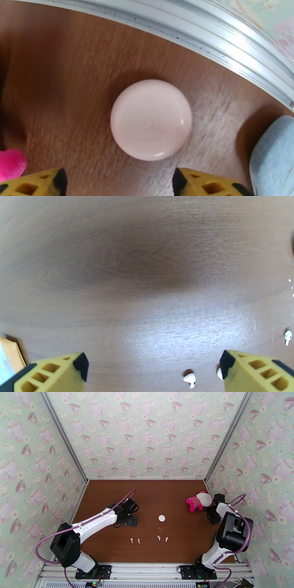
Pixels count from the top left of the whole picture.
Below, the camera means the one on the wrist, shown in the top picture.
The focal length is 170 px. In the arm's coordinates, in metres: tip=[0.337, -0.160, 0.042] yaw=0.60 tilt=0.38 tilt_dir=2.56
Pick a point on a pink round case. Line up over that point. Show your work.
Pink round case: at (152, 120)
Where the gripper would land: (132, 153)
Gap right in the picture: about 0.012 m
Gap up in the picture: about 0.033 m
Picture right, in the arm's axes = (cos(yaw), sin(yaw)) = (cos(0.60), sin(0.60)) = (0.825, 0.565)
Picture up, in the arm's axes = (-sin(yaw), cos(yaw)) = (-0.565, 0.825)
Move = gap right * picture right + gap up * picture up = 0.012 * (0.825, 0.565) + 0.033 * (-0.565, 0.825) = (-0.009, 0.034) m
New position = tip + move = (0.337, -0.160) + (-0.009, 0.034) = (0.328, -0.126) m
Length of the move = sqrt((-0.009)^2 + 0.034^2) = 0.035 m
Lined up to begin with (within 0.02 m)? 0.035 >= 0.02, so no
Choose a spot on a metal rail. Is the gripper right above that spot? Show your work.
Metal rail: at (171, 19)
Where the gripper would land: (132, 153)
Gap right in the picture: about 0.028 m
Gap up in the picture: about 0.099 m
Picture right, in the arm's axes = (cos(yaw), sin(yaw)) = (cos(0.60), sin(0.60)) = (0.825, 0.565)
Picture up, in the arm's axes = (-sin(yaw), cos(yaw)) = (-0.565, 0.825)
Move = gap right * picture right + gap up * picture up = 0.028 * (0.825, 0.565) + 0.099 * (-0.565, 0.825) = (-0.033, 0.097) m
New position = tip + move = (0.337, -0.160) + (-0.033, 0.097) = (0.304, -0.063) m
Length of the move = sqrt((-0.033)^2 + 0.097^2) = 0.102 m
Lined up (within 0.02 m)? 0.102 >= 0.02, so no
